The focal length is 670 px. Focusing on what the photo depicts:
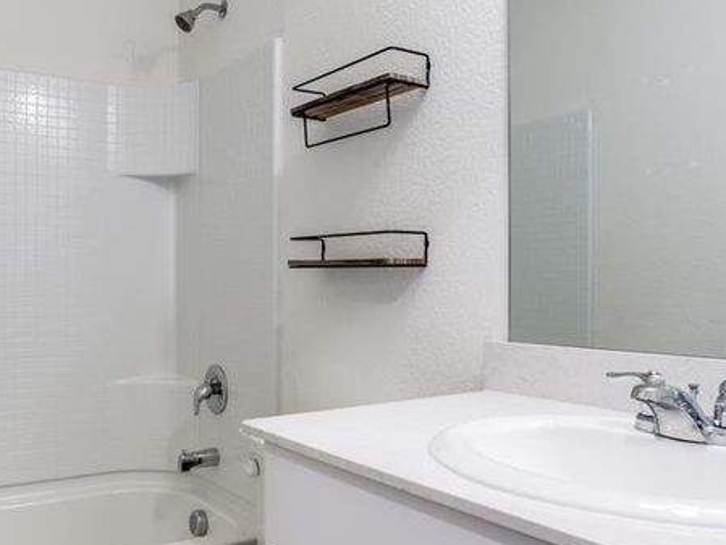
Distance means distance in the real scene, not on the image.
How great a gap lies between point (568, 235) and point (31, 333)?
181 cm

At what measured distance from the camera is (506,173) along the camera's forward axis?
1.36 m

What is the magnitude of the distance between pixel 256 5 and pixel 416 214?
41.1 inches

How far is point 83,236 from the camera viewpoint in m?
2.33

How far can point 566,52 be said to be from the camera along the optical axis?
1282 mm

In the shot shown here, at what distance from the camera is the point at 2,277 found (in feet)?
7.07

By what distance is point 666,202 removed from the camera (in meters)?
1.15

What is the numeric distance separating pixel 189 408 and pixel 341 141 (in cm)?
120

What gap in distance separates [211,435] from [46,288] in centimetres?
78

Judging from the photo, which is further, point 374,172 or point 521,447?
point 374,172

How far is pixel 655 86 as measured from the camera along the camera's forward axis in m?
1.17

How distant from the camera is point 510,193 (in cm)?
135

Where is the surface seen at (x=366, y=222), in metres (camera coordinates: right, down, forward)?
(0.00, -0.12, 1.67)

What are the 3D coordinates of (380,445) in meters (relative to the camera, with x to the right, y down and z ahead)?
(0.02, 0.23, 0.89)

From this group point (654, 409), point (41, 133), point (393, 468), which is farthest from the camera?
point (41, 133)

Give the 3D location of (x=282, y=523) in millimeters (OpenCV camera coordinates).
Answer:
(-123, 374, 976)

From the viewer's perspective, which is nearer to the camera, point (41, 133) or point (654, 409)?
point (654, 409)

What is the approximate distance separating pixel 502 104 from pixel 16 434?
6.13ft

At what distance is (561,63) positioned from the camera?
1.28 metres

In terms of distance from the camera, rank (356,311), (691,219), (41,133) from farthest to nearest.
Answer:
(41,133) > (356,311) > (691,219)

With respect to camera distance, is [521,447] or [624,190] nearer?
[521,447]

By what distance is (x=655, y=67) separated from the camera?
117 centimetres

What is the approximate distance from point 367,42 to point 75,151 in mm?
1224
